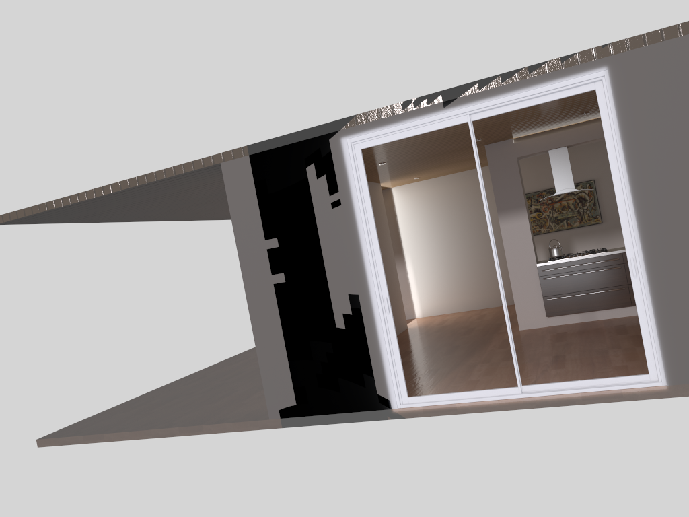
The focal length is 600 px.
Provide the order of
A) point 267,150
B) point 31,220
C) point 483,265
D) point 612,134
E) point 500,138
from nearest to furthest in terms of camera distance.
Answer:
point 612,134
point 267,150
point 31,220
point 500,138
point 483,265

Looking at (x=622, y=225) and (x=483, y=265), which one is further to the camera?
(x=483, y=265)

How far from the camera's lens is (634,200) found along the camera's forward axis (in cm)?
481

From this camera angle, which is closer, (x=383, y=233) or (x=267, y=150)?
(x=267, y=150)

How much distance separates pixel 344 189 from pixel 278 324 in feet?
4.99

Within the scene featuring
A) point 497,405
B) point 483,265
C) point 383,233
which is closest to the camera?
point 497,405

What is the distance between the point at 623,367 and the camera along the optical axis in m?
5.59

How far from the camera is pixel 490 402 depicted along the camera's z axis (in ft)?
17.5

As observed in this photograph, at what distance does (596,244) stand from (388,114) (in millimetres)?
6865

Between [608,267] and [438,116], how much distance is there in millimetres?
4058

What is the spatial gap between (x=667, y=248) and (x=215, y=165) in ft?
14.0

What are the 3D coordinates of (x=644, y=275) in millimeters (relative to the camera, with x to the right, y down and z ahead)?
(2432, 139, 4830)

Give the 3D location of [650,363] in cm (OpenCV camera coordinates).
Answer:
(252, 87, 491)

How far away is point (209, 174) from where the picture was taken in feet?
21.9

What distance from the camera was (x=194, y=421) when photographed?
265 inches

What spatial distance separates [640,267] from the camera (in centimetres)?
485

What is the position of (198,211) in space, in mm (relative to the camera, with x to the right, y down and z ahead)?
(-2442, -780, 9956)

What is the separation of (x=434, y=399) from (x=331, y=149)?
8.38 ft

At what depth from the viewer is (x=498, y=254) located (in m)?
11.5

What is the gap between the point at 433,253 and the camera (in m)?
11.9

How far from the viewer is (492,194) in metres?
11.4

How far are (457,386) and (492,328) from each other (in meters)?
3.25

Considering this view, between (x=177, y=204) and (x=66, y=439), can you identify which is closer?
(x=66, y=439)
